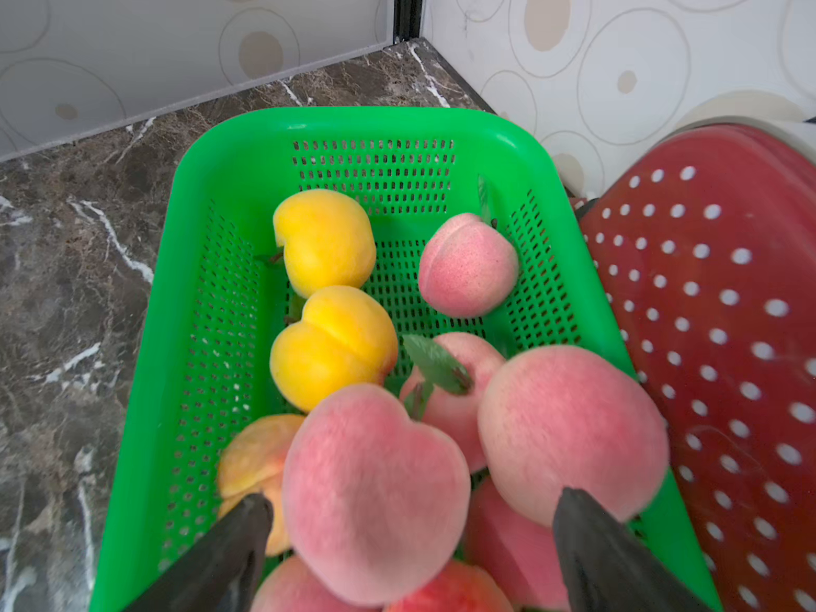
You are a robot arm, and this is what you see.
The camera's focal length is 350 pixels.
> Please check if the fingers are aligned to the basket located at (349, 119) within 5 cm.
No.
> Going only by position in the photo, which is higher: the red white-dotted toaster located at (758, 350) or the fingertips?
In the photo, the red white-dotted toaster located at (758, 350) appears higher than the fingertips.
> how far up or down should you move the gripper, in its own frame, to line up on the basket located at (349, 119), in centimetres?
For the arm to point straight at the basket located at (349, 119), its up/down shift in gripper coordinates is 8.8 cm up.
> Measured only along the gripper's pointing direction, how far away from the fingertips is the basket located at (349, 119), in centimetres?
Looks like 23.7 cm.
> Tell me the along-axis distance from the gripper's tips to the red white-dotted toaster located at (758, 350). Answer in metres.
Approximately 0.062 m.
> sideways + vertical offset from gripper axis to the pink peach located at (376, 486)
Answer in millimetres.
It's 15 mm left and 24 mm down in the gripper's frame.
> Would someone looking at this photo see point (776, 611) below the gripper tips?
Yes.
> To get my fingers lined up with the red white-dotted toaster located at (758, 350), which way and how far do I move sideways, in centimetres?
About 14.2 cm right, I think.
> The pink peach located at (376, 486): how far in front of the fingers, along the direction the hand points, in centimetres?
Around 2.5 cm to go.
